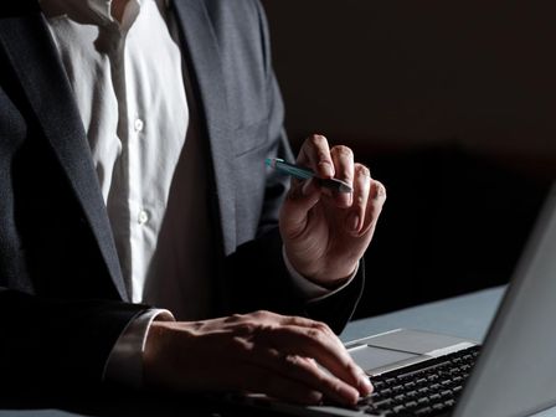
* **the pen at (308, 175) depth (from camera):** 138 centimeters
* **the spot at (25, 226) observed depth:** 143 centimeters
* **3D distance between the pen at (308, 175) and the spot at (222, 252):** 27 centimeters
* **camera range to the spot at (324, 231):** 145 centimeters
